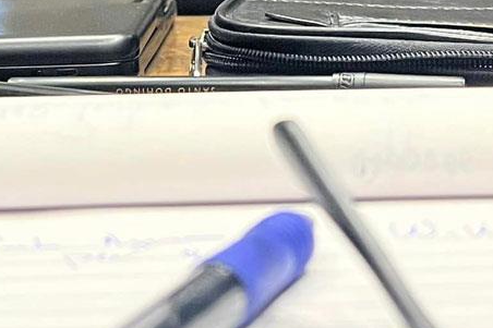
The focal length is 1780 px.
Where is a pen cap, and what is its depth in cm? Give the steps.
Location: (267, 257)
Opposite edges: (242, 324), (303, 216)
Size in pixels = sqrt((303 - 242)^2 + (324 - 216)^2) = 124 px
Physical size: about 2.2 cm
Depth = focal length * physical size / size in pixels = 1780 * 2.2 / 124 = 31.6 cm
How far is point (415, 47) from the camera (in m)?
0.459
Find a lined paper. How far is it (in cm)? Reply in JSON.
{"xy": [217, 146], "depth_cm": 36.5}
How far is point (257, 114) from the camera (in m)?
0.371
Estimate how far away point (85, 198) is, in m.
0.366
